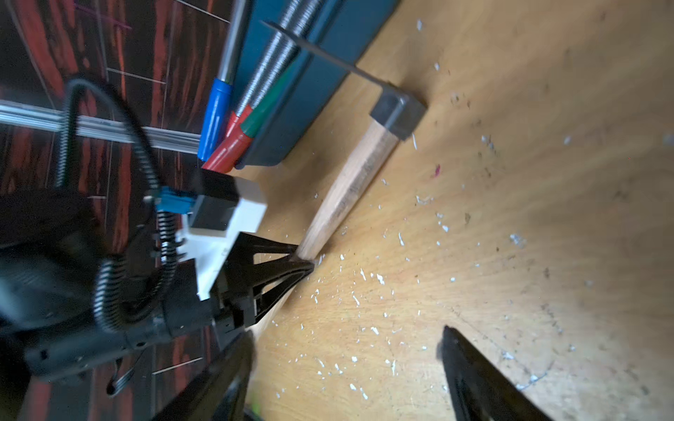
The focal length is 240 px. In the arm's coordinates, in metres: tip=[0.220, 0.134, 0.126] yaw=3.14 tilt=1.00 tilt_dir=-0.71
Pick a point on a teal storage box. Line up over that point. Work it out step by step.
Teal storage box: at (328, 73)
Spot straight below the gripper: (465, 297)
Offset right in the image ~ -0.120 m
Offset up in the image ~ 0.210 m
Image right, in the arm's axes = (cos(yaw), sin(yaw)) = (cos(3.14), sin(3.14)) = (-1.000, 0.002)
Image up, in the arm's axes = (-sin(yaw), cos(yaw)) = (-0.002, -1.000)
Move = offset right * image right + offset up * image up = -0.120 * (-1.000, 0.002) + 0.210 * (-0.002, -1.000) = (0.120, -0.210) m
Target = tip + move = (0.220, 0.134) + (0.120, -0.210) = (0.340, -0.076) m
Length of the move = sqrt(0.120**2 + (-0.210)**2) = 0.242 m
Lined up before the move (within 0.02 m)? 0.242 >= 0.02, so no
